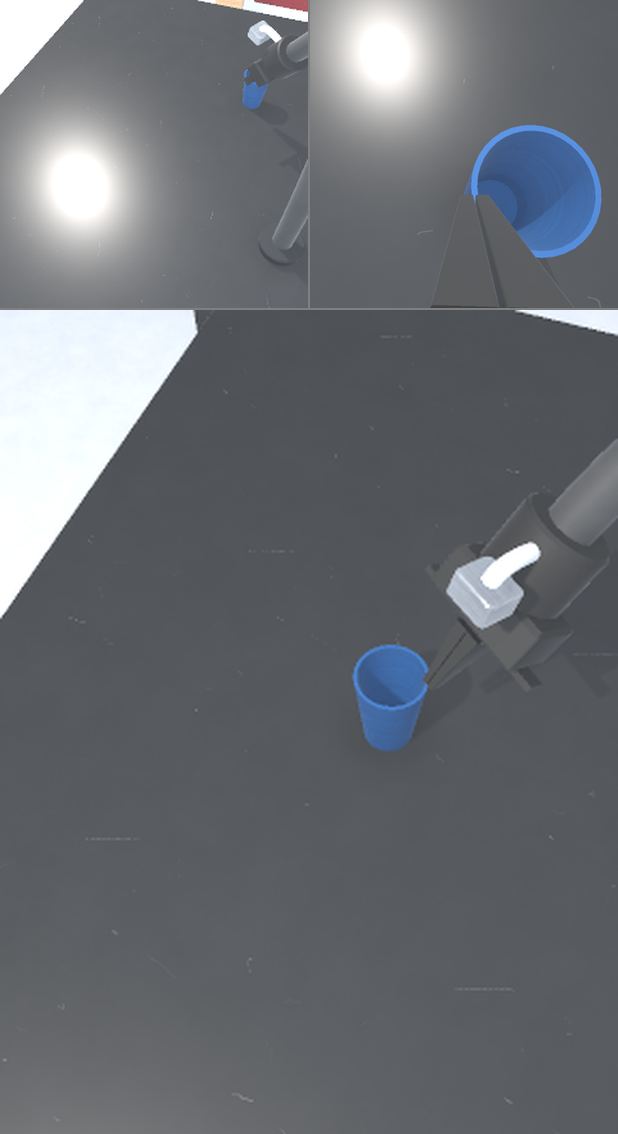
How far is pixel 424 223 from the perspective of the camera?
24.1 cm

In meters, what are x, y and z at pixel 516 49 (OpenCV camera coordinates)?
(0.046, -0.093, 0.291)

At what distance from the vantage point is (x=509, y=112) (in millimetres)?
275

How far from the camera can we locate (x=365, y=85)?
10.25 inches

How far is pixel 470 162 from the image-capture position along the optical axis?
10.17 inches

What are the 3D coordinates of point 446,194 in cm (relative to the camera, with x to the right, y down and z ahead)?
(-1.4, 3.1, 24.9)

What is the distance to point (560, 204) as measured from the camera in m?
0.19

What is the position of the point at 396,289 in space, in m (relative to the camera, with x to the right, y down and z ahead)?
(-0.048, 0.097, 0.226)

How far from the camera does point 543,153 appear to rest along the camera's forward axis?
0.19m

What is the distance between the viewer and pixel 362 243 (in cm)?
23.0

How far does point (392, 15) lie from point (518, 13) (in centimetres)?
11.4

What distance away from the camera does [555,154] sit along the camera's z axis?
0.18m

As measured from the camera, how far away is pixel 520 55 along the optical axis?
29.0 cm
